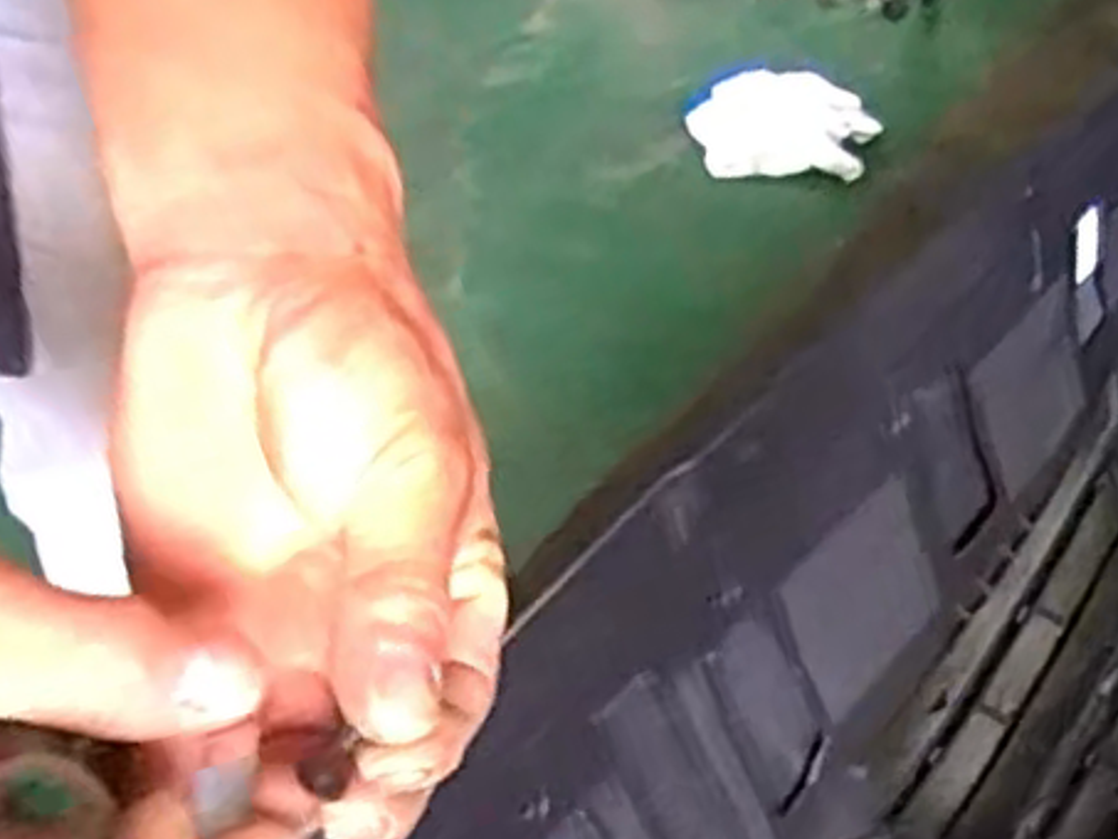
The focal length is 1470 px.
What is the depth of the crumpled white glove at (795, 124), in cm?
149.8
